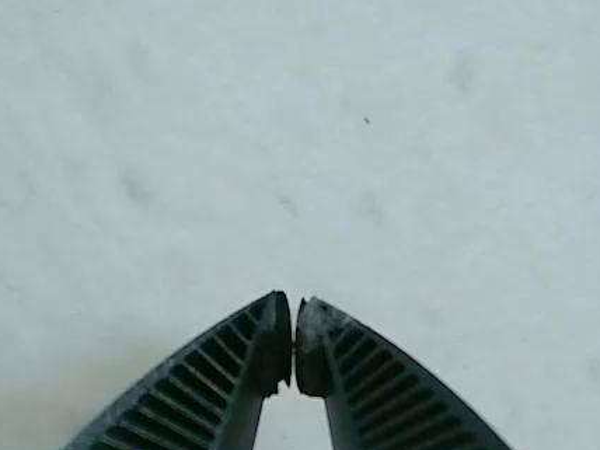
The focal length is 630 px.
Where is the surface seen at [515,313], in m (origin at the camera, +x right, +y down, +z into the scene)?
(0.064, 0.026, 0.187)

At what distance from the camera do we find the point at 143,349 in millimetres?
165

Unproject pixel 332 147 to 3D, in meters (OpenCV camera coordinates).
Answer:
(0.010, -0.023, 0.192)

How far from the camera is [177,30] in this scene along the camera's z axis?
198 mm

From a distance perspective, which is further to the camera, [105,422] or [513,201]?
[513,201]

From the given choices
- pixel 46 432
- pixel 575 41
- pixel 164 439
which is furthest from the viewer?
pixel 575 41

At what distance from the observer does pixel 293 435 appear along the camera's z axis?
169 millimetres

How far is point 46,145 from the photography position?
18.1cm

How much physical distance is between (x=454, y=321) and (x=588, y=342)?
43mm

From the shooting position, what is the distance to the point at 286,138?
0.626 feet

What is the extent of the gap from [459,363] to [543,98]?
0.096 m

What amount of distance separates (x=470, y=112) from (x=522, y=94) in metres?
0.021

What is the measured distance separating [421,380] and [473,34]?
5.76 inches

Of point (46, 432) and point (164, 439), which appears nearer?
point (164, 439)

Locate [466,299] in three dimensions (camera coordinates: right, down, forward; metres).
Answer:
(0.049, 0.022, 0.186)

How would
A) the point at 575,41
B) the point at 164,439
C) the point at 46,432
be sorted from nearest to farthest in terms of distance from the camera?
the point at 164,439
the point at 46,432
the point at 575,41

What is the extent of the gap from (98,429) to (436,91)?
0.150 meters

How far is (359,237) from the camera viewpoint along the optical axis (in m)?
0.186

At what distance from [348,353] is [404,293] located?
7.1 cm

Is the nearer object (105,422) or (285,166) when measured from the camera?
(105,422)

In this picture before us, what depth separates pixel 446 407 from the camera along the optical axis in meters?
0.099

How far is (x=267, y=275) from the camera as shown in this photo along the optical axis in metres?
0.177

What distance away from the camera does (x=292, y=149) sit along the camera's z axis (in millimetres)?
190
